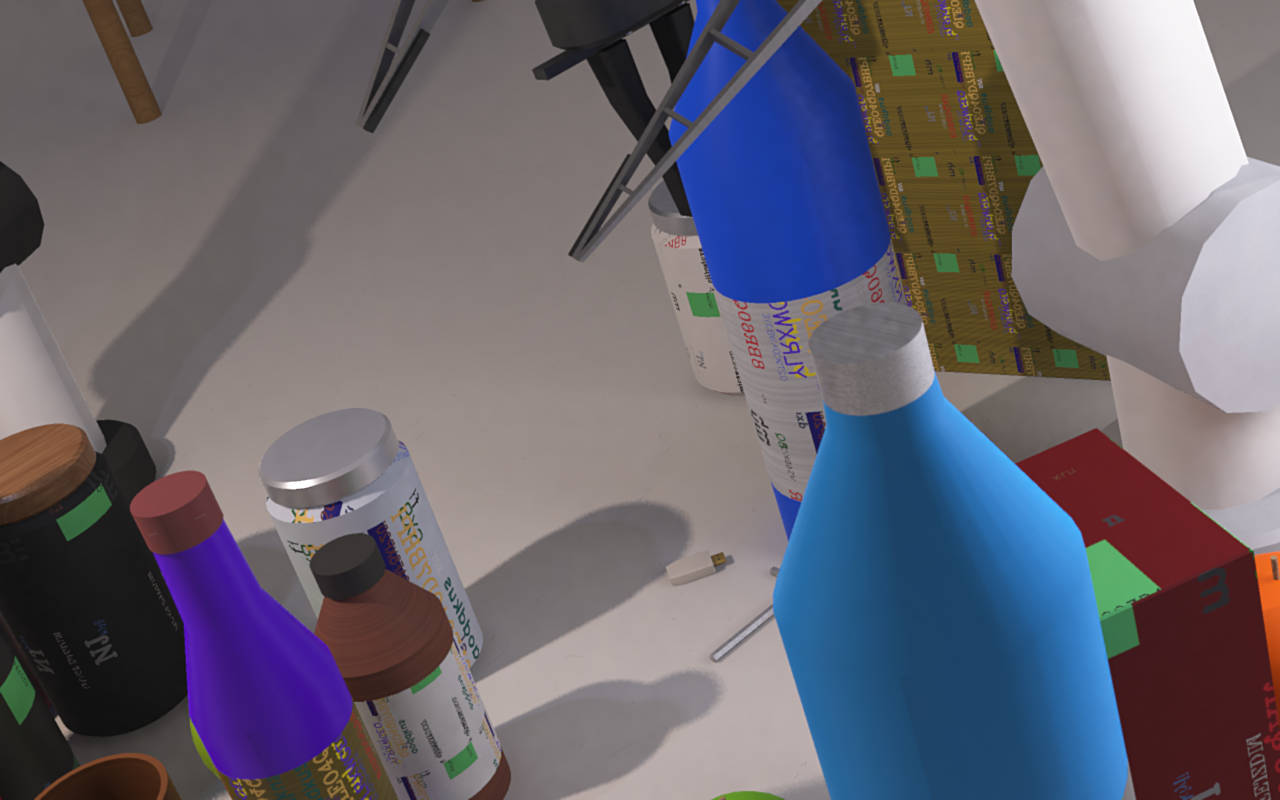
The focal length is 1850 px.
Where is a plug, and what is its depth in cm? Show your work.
Pixel: (694, 567)
Edges: (669, 575), (724, 557)
Apparent span = sqrt((724 - 669)^2 + (575 - 557)^2) = 58 px
Physical span ≈ 3.0 cm
Depth = focal length * physical span / apparent span = 1850 * 3.0 / 58 = 95.7 cm
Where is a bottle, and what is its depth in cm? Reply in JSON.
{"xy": [406, 677], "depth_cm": 79.5}
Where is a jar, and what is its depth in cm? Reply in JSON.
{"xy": [85, 587], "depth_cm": 93.4}
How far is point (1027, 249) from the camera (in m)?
0.824
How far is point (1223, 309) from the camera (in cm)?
75.1
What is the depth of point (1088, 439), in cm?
65.6
